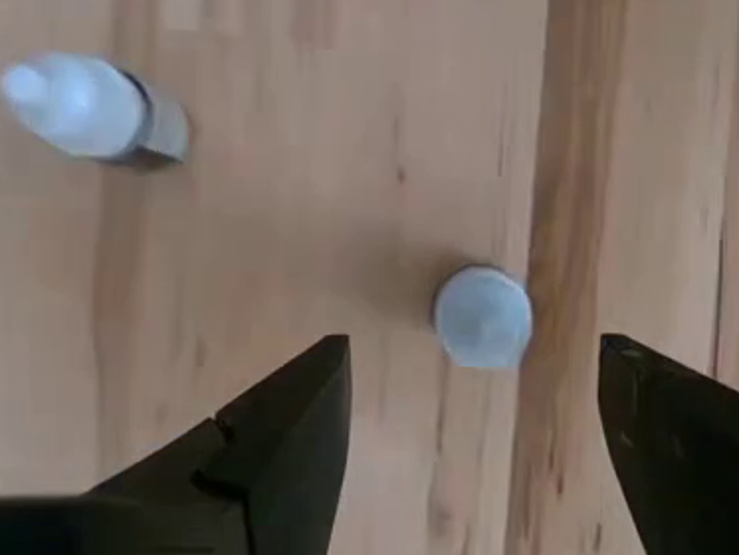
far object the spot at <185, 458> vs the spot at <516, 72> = spot at <516, 72>
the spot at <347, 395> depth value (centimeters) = 10.0
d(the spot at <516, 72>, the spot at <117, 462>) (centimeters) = 12.8
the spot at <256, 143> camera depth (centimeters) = 14.8
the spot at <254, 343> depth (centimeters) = 15.1
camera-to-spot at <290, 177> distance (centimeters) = 14.8
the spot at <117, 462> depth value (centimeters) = 15.4
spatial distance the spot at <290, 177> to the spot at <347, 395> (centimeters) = 6.5
